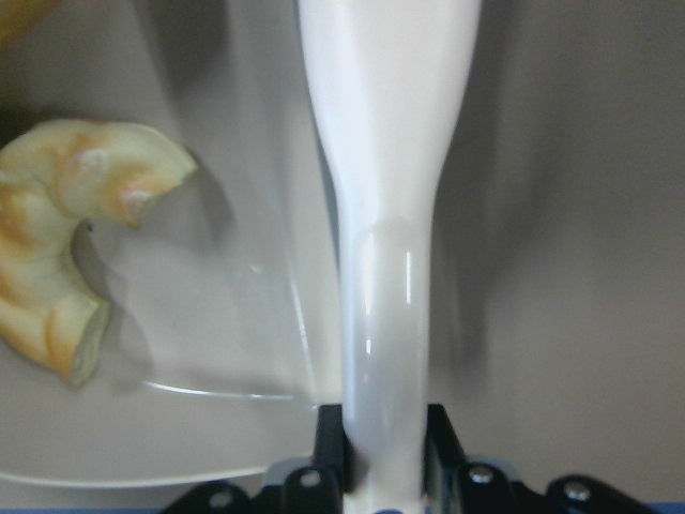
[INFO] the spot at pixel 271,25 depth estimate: 16.7 cm
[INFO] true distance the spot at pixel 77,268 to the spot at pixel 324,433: 11.8 cm
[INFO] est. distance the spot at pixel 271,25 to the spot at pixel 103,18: 6.2 cm
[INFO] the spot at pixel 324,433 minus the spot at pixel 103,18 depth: -3.7 cm
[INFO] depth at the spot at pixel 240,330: 19.6 cm
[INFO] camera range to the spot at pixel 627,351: 19.7 cm
